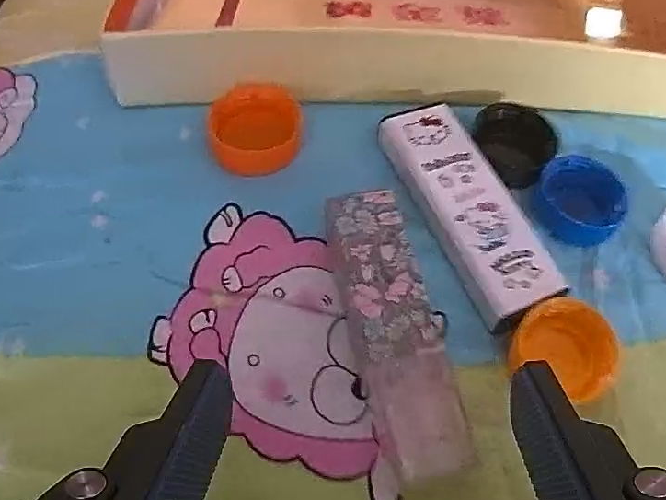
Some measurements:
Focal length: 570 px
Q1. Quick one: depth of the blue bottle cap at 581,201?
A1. Roughly 18.0 cm

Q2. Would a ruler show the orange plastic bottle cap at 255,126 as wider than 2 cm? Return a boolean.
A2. True

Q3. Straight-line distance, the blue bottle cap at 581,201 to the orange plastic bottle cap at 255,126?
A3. Roughly 11.0 cm

